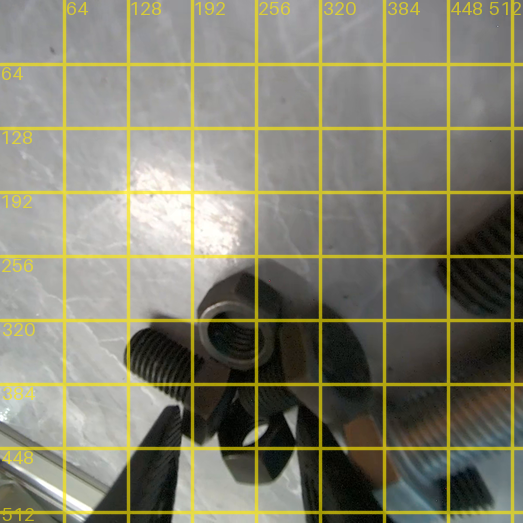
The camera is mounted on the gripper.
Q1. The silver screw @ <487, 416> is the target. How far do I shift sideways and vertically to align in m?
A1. right 0.053 m, up 0.031 m

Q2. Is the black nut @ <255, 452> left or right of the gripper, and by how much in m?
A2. right 0.005 m

